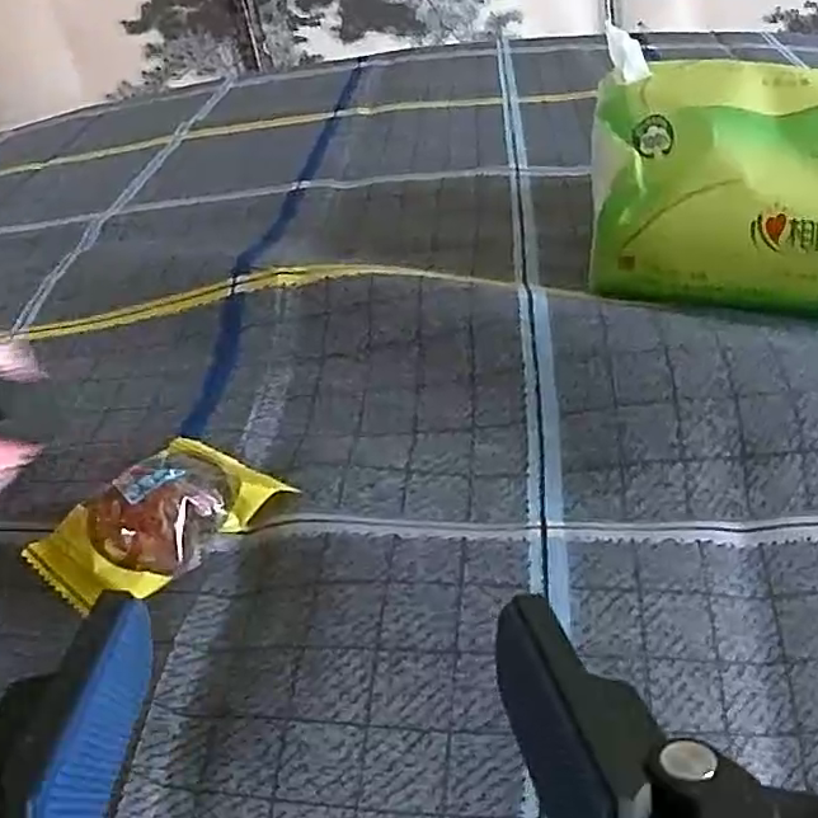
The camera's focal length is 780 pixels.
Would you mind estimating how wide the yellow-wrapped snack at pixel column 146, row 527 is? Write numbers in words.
Three centimetres
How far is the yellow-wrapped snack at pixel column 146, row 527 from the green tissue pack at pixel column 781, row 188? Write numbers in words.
Twenty-one centimetres
